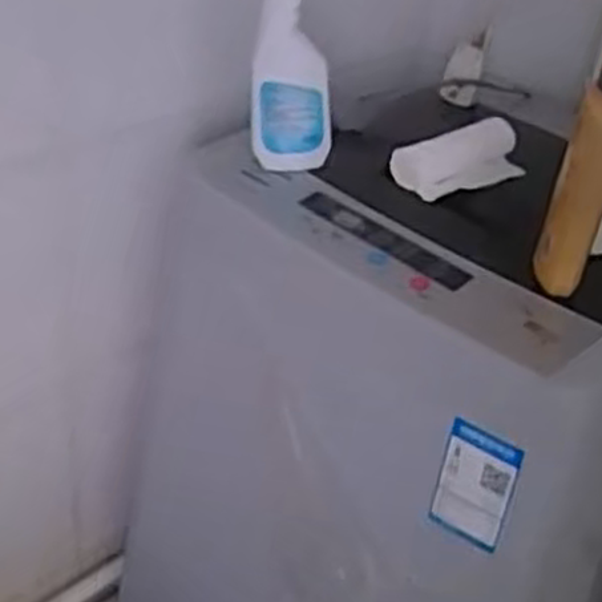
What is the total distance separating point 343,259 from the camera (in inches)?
36.58

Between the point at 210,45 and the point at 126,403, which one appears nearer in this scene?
the point at 210,45

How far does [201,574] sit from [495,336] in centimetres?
72.5

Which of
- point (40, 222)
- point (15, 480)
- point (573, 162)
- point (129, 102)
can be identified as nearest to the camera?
point (573, 162)

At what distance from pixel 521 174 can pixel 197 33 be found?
1.169ft

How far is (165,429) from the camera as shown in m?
1.379

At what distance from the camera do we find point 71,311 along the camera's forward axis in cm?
128.3

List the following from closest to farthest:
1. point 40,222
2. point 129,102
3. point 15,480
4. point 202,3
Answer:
point 202,3, point 129,102, point 40,222, point 15,480

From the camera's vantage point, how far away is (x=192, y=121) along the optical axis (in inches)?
42.98

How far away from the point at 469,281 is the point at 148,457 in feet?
2.182

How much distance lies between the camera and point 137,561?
4.775ft

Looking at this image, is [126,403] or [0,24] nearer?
[0,24]

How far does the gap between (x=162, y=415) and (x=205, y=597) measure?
0.259 m

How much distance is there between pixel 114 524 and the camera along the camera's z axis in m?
1.430

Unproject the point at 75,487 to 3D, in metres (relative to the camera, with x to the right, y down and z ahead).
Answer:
(-0.295, 0.243, 1.376)

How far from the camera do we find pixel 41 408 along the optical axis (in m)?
1.328

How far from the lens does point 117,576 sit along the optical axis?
4.782ft

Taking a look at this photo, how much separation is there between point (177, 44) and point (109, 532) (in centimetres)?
71.7

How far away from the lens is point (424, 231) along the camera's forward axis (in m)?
0.945

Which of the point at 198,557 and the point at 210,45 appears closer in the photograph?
the point at 210,45

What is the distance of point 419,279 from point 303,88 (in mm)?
228

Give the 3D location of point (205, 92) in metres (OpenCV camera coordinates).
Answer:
(-0.099, -0.217, 1.059)

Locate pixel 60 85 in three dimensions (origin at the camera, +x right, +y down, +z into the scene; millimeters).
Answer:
(-250, -225, 1072)
